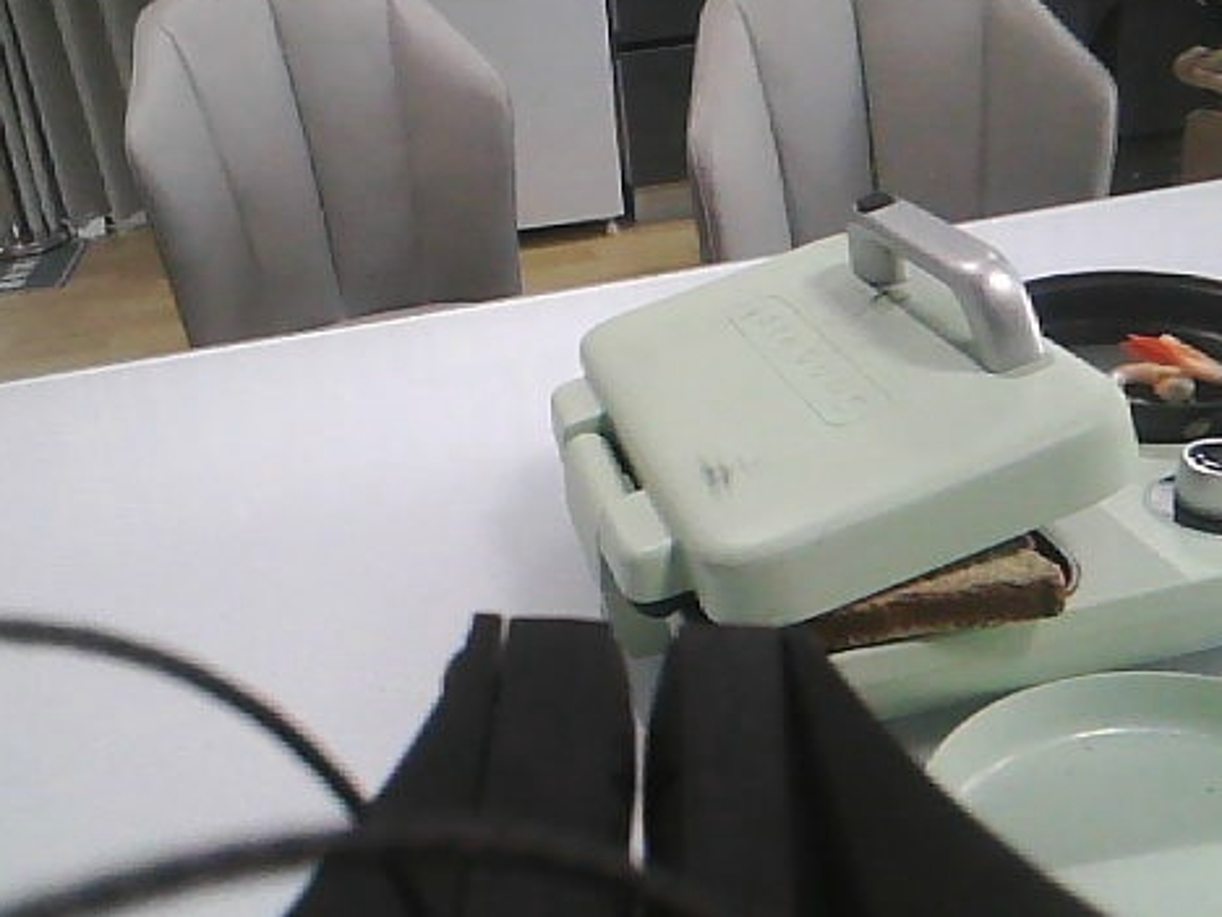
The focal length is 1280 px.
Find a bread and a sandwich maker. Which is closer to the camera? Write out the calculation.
Bread: pixel (1014, 581), depth ≈ 43.5 cm
Sandwich maker: pixel (852, 411), depth ≈ 48.0 cm
Depths: 43.5 < 48.0
Answer: bread
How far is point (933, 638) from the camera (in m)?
0.444
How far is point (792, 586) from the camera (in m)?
0.427
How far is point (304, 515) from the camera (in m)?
0.681
